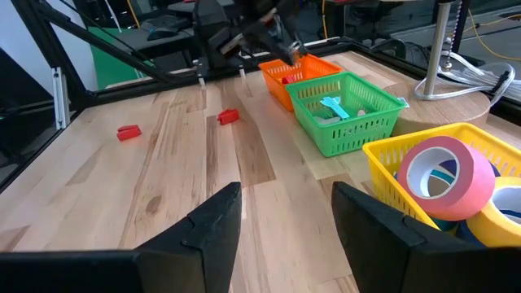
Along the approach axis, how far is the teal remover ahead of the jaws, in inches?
About 11.0 inches.
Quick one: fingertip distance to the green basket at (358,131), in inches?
About 9.4 inches.
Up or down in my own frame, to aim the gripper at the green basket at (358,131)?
Down.
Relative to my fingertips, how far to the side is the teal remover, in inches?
3.3 inches to the right.
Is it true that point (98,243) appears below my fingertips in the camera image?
Yes.
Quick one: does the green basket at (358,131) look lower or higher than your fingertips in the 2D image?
Higher.
